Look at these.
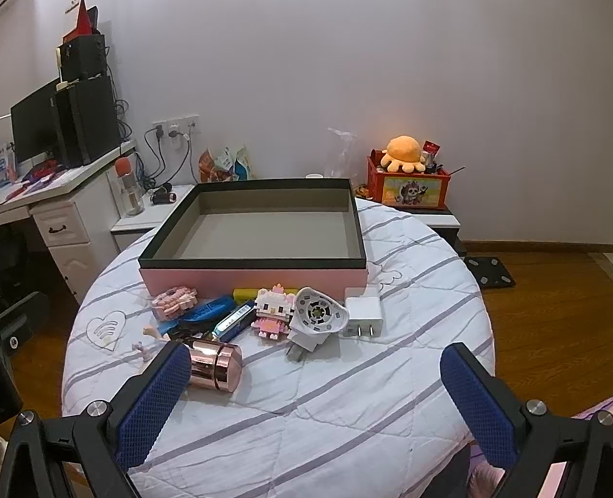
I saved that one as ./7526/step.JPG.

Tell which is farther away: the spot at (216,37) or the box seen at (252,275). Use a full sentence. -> Comparing how far the spot at (216,37) and the box seen at (252,275) are from the camera, the farther is the spot at (216,37).
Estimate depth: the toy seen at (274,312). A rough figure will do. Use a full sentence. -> The toy seen at (274,312) has a depth from the camera of 30 cm.
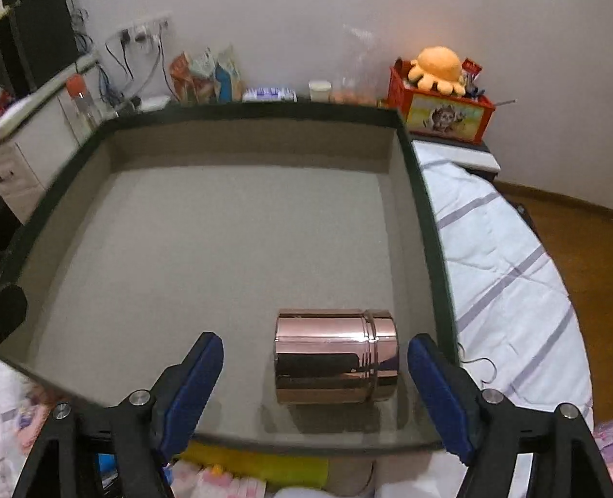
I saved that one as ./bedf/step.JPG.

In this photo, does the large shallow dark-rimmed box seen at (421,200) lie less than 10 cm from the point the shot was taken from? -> no
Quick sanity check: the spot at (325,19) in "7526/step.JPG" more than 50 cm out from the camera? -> yes
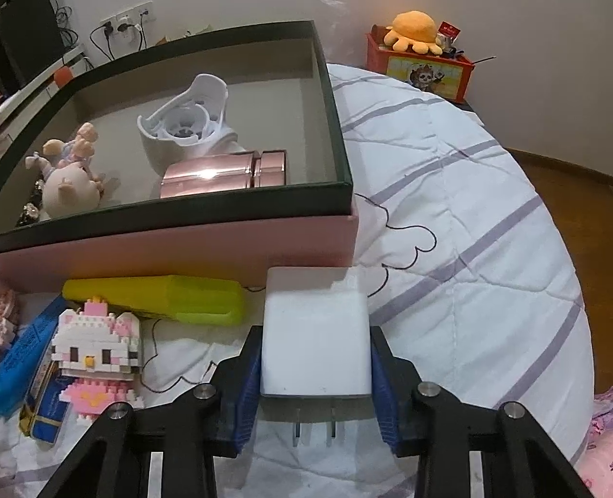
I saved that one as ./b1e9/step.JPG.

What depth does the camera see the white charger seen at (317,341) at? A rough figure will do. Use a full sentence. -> In this image, the depth of the white charger seen at (317,341) is roughly 10 cm.
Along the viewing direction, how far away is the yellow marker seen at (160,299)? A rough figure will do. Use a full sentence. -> The yellow marker seen at (160,299) has a depth from the camera of 12 cm.
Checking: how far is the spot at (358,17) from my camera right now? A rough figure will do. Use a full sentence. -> The spot at (358,17) lies at roughly 78 cm from the camera.
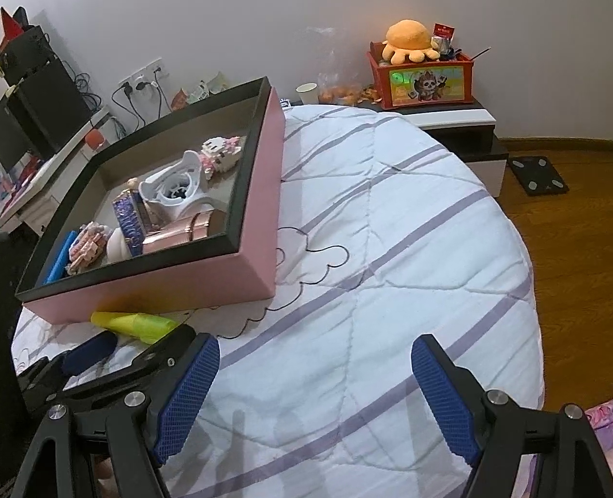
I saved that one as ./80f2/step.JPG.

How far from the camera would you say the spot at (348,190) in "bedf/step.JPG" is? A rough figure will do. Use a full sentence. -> From where the picture was taken, the spot at (348,190) in "bedf/step.JPG" is about 24 cm away.
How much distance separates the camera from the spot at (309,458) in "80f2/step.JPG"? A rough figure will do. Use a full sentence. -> The z-distance from the camera to the spot at (309,458) in "80f2/step.JPG" is 11 cm.
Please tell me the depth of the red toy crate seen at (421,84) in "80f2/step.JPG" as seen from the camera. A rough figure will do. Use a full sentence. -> From the lens, the red toy crate seen at (421,84) in "80f2/step.JPG" is about 80 cm away.
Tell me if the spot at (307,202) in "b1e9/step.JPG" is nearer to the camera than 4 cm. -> no
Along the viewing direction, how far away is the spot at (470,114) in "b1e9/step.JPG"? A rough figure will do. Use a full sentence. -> The camera sees the spot at (470,114) in "b1e9/step.JPG" at a depth of 80 cm.
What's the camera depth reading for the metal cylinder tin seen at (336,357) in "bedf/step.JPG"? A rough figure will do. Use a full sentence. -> The camera sees the metal cylinder tin seen at (336,357) in "bedf/step.JPG" at a depth of 12 cm.
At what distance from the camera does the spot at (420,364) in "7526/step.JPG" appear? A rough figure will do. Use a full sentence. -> The spot at (420,364) in "7526/step.JPG" is at a depth of 26 cm.
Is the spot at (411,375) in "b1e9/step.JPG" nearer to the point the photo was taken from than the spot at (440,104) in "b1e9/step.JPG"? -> yes
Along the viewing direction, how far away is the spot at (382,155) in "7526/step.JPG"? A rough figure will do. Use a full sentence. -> From where the picture was taken, the spot at (382,155) in "7526/step.JPG" is about 121 cm away.
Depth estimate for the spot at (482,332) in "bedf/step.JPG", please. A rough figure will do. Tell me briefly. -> The depth of the spot at (482,332) in "bedf/step.JPG" is 16 cm.
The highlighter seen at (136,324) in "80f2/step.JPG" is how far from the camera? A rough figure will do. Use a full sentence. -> From the lens, the highlighter seen at (136,324) in "80f2/step.JPG" is about 17 cm away.
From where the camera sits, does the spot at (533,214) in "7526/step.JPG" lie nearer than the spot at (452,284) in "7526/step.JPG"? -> no
